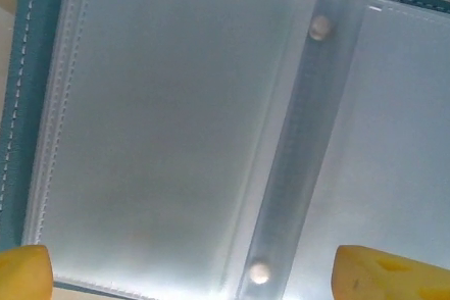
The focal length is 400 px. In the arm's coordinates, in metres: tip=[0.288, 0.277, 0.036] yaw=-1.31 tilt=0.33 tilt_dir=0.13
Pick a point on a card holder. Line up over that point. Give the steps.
Card holder: pixel (171, 131)
Where the gripper would land: (190, 233)
Gap right in the picture ≈ -0.005 m
Gap up in the picture ≈ 0.029 m
Picture right, in the arm's axes = (cos(yaw), sin(yaw)) = (cos(-1.31), sin(-1.31)) = (0.258, -0.966)
Picture up, in the arm's axes = (-sin(yaw), cos(yaw)) = (0.966, 0.258)
Move = gap right × picture right + gap up × picture up = -0.005 × (0.258, -0.966) + 0.029 × (0.966, 0.258) = (0.027, 0.012) m
Target = tip + move = (0.288, 0.277) + (0.027, 0.012) = (0.315, 0.289) m
Length of the move = √(0.027² + 0.012²) = 0.030 m
Lined up before the move (within 0.02 m)? 0.030 ≥ 0.02, so no
